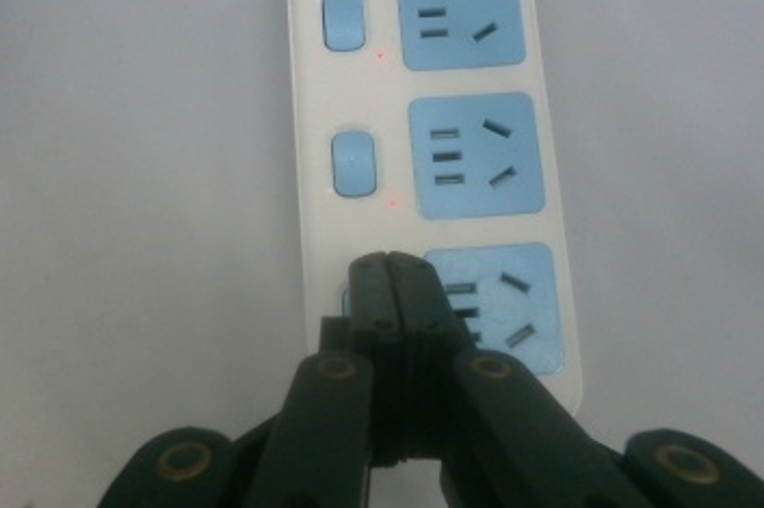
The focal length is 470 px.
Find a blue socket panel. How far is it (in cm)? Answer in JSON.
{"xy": [477, 156], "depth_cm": 12.9}
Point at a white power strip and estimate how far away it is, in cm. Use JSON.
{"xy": [321, 130], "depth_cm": 13.2}
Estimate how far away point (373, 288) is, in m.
0.091
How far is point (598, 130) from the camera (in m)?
0.159
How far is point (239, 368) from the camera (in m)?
0.150
